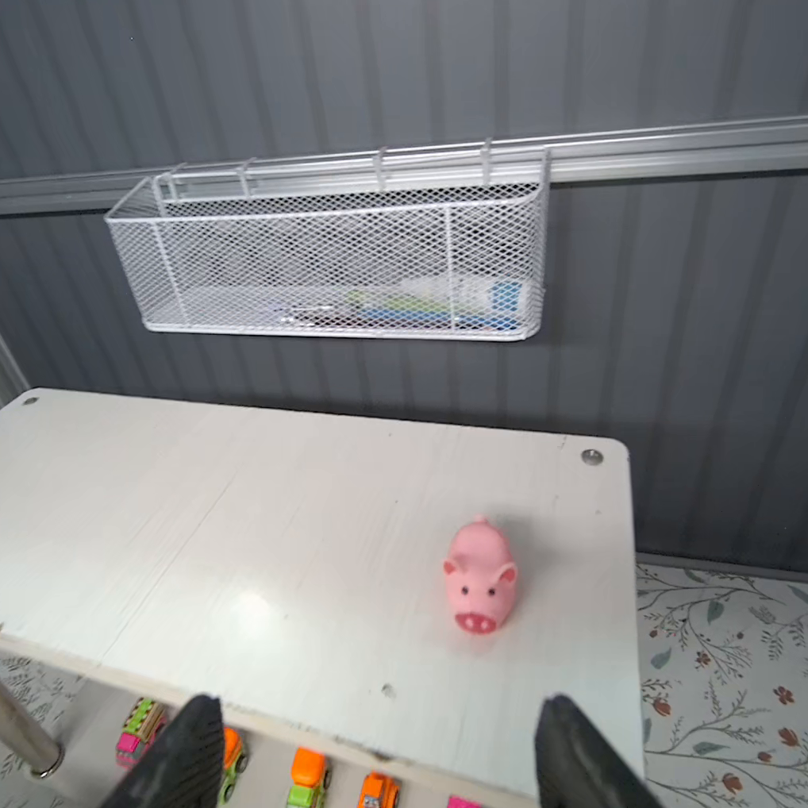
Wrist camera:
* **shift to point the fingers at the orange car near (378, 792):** right: 0 centimetres; down: 35 centimetres
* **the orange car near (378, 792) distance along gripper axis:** 19 centimetres
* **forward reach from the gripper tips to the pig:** 12 centimetres
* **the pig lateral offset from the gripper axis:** right: 5 centimetres
